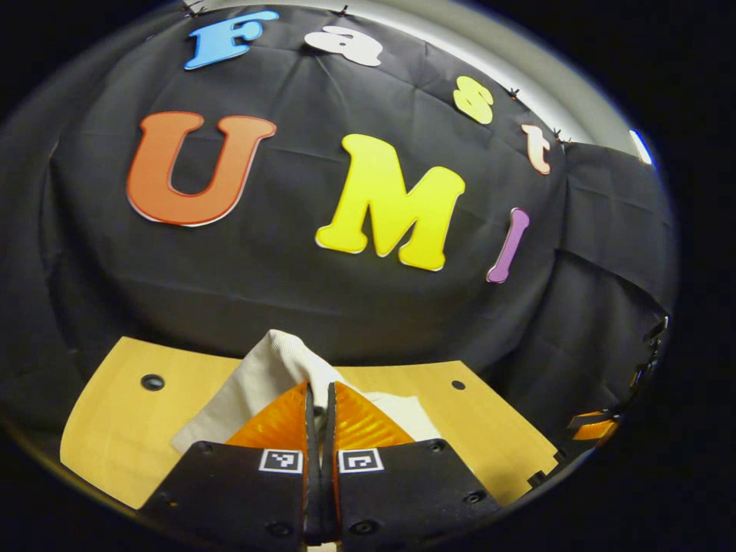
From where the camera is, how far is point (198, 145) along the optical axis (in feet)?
1.161

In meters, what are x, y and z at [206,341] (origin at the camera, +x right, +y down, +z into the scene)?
(-0.393, 0.187, 0.491)

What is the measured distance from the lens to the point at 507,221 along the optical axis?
2.419 feet

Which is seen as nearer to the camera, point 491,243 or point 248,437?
point 248,437

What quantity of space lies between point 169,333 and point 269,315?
274 millimetres

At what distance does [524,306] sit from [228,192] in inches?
45.85

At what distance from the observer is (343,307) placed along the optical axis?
0.602 m

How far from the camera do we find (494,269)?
76.9 cm

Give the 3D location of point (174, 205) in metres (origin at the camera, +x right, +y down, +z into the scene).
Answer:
(-0.391, -0.175, 0.371)

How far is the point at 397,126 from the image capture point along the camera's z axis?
50.3 cm

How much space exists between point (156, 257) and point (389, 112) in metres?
0.675

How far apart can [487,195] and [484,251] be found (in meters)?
0.201

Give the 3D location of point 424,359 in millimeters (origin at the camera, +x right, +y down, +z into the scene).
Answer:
(208, 327, 806)

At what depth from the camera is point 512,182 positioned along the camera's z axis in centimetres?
71.1

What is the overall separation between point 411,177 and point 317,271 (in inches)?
13.72

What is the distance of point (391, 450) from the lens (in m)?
0.062

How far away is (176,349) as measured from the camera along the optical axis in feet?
1.464

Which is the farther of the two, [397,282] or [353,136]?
[397,282]

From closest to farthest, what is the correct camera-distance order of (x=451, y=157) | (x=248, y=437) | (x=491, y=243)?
(x=248, y=437) → (x=451, y=157) → (x=491, y=243)

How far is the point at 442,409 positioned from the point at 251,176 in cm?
80.0

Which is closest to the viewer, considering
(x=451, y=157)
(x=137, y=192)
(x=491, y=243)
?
(x=137, y=192)

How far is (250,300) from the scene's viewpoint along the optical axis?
504mm

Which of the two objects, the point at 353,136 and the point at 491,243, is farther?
the point at 491,243
